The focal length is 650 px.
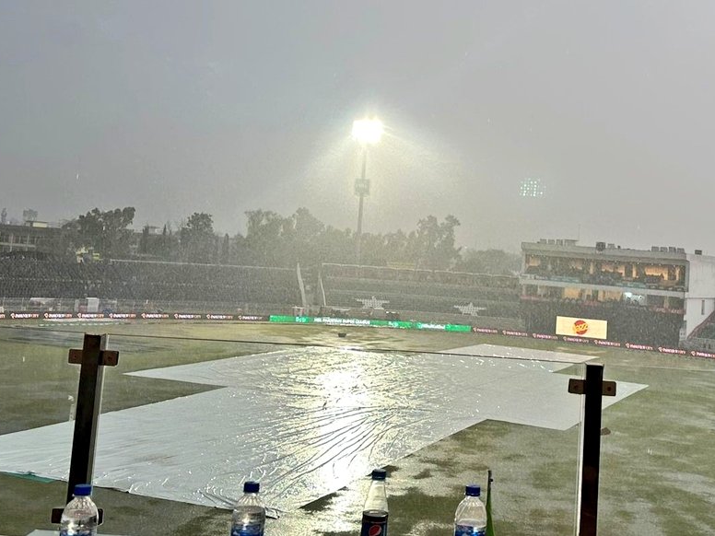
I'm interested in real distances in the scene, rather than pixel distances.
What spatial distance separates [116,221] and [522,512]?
79.1m

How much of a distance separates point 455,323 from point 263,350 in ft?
164

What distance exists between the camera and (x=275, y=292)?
5960 centimetres

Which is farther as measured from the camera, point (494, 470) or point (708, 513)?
point (708, 513)

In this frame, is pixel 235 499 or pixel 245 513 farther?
pixel 235 499

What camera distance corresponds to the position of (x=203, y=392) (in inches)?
281

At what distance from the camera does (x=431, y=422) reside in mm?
6981

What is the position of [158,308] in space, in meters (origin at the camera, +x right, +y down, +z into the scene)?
(-12.11, 2.44, 39.15)

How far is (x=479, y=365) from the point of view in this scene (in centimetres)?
602

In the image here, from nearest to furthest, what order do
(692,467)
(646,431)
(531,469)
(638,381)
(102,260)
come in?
(531,469), (638,381), (646,431), (692,467), (102,260)

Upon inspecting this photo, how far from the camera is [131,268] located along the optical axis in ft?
190

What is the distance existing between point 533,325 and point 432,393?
51063mm

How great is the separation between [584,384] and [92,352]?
2.58 m

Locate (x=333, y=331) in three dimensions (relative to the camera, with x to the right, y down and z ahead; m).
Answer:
(-1.53, 3.95, 40.60)

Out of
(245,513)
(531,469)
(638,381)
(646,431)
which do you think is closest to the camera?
(245,513)

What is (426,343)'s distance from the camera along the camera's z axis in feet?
121

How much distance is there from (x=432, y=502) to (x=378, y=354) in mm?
2560

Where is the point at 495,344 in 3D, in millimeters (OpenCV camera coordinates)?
(9025, 5055, 42916)

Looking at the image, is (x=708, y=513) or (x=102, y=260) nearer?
(x=708, y=513)

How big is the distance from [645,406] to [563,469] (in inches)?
144

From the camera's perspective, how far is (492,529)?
3.39 meters

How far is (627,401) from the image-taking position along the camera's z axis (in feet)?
16.2

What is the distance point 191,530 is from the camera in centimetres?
676
